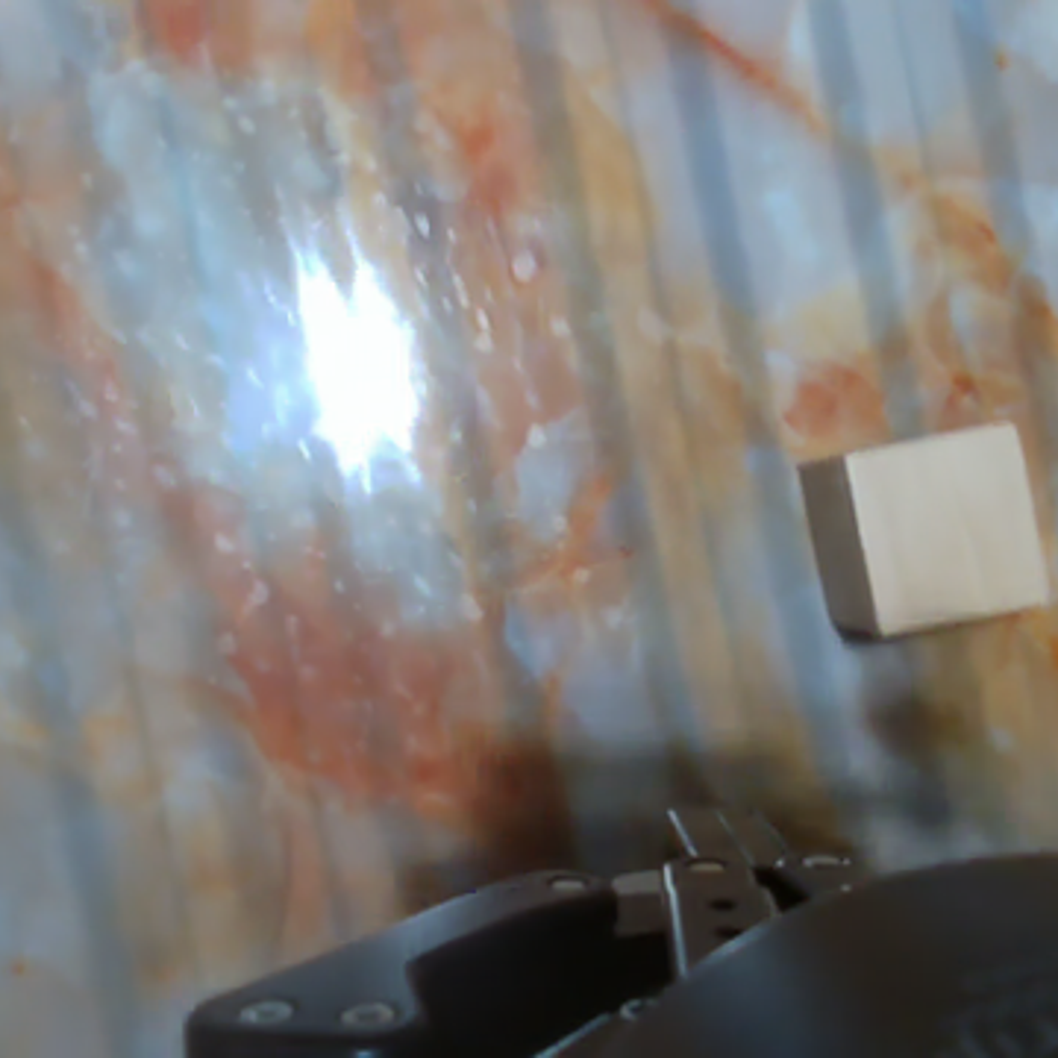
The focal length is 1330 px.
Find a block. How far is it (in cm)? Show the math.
Location: (924, 518)
Edges: (815, 555), (1031, 512)
Span in the image = √((1031 − 815)² + (555 − 512)²) = 220 px
Actual span ≈ 6.2 cm
Depth = focal length × actual span / span in the image = 1330 × 6.2 / 220 = 37.5 cm
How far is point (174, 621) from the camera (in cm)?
40.0
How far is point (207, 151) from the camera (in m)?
0.399
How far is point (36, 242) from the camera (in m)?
0.396
